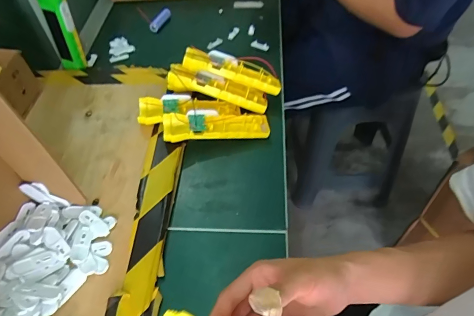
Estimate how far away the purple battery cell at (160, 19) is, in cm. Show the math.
Edges: (170, 10), (150, 31)
True size ≈ 6.1 cm
Size in pixels = √((170 - 150)² + (31 - 10)²) = 29 px
Focal length ≈ 340 px
Distance from the camera = focal length · true size / size in pixels = 340 · 6.1 / 29 = 71.5 cm
